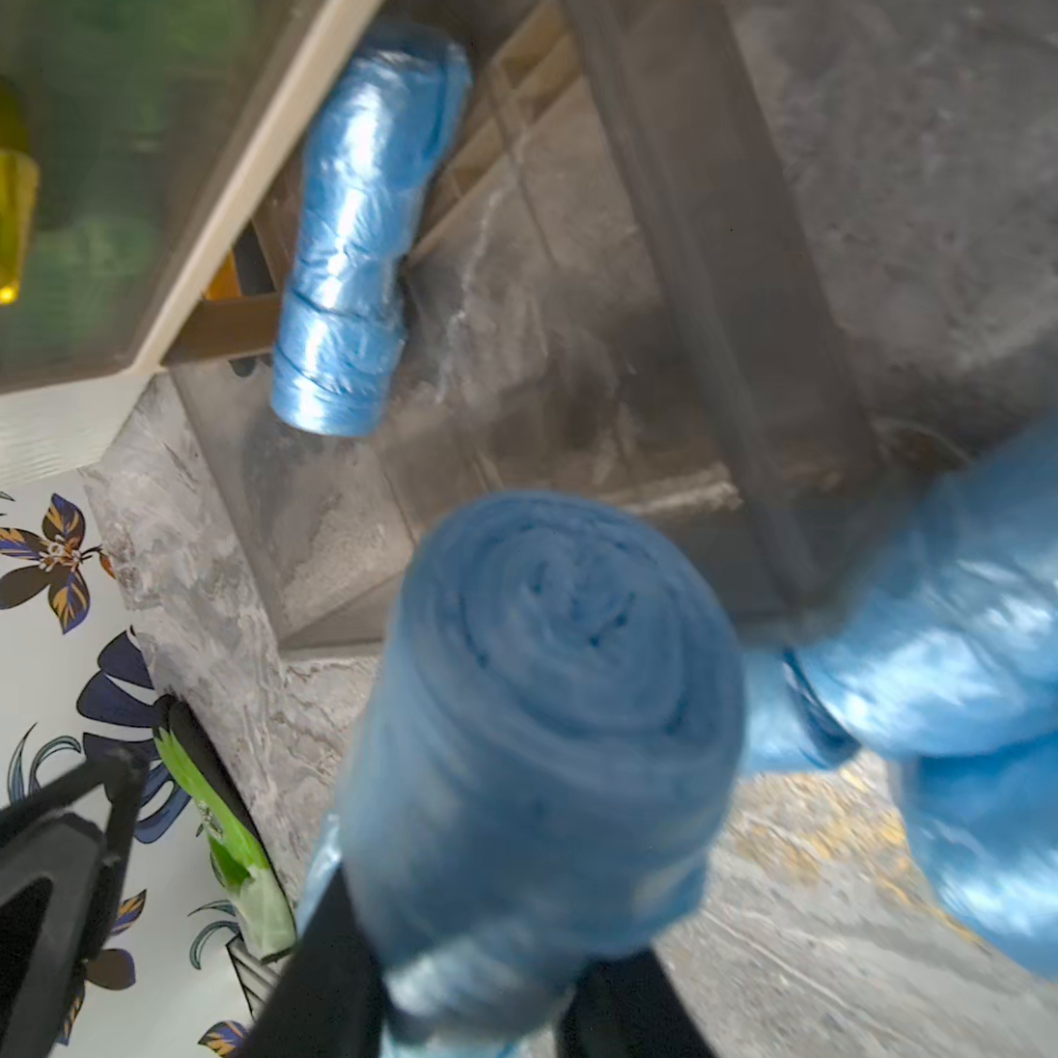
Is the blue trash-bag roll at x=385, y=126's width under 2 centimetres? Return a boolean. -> false
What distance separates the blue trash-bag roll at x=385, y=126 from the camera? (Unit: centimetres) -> 16.7 centimetres
